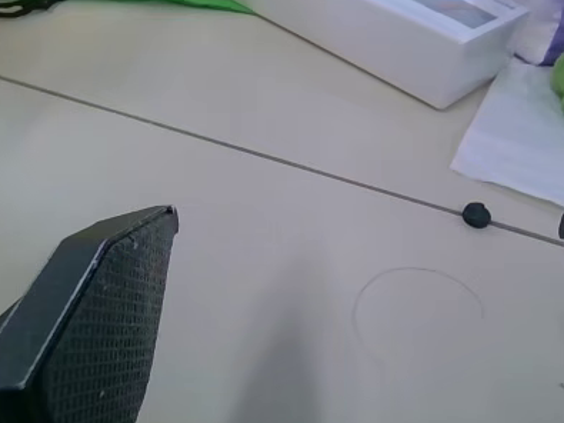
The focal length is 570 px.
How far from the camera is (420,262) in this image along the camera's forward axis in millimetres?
185

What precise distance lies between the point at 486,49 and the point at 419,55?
44mm

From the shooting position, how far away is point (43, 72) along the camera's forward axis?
0.808 feet

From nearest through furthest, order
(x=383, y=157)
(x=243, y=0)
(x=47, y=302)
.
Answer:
(x=47, y=302)
(x=383, y=157)
(x=243, y=0)

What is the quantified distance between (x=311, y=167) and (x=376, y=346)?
85 millimetres

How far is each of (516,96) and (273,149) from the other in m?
0.15

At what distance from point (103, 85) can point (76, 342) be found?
7.84 inches

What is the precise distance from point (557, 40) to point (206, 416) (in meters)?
0.30

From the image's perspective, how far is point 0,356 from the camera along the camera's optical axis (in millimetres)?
61

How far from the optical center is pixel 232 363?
0.14 metres

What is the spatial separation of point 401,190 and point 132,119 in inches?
4.32

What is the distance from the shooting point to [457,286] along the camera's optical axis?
0.18m

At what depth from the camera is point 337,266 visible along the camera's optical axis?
17.7 cm

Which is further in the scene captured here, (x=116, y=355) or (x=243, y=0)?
(x=243, y=0)

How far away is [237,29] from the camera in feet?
1.01

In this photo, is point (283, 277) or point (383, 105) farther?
point (383, 105)

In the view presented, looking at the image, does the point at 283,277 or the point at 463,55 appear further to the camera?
the point at 463,55

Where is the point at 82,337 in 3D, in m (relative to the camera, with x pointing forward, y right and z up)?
(0.066, -0.023, -0.015)

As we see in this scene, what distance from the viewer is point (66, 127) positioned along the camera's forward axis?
0.709 ft

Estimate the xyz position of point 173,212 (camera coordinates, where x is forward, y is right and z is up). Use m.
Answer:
(0.103, -0.019, 0.000)

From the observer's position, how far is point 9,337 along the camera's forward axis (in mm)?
63

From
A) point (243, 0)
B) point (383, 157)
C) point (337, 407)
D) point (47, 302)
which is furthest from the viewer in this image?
point (243, 0)

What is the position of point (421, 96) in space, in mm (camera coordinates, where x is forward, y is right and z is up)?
(271, 68, 56)
